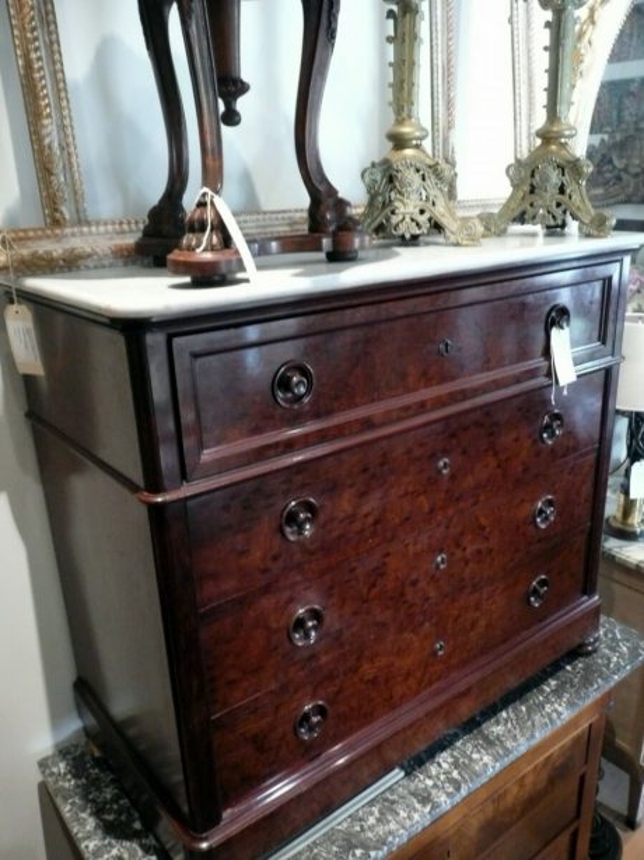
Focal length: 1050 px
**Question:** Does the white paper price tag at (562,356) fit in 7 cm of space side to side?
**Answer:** yes

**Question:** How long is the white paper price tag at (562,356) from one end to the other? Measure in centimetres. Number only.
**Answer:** 13

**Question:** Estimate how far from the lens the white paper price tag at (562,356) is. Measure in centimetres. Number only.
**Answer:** 232

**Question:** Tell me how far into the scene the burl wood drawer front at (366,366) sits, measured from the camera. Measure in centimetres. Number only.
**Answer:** 198

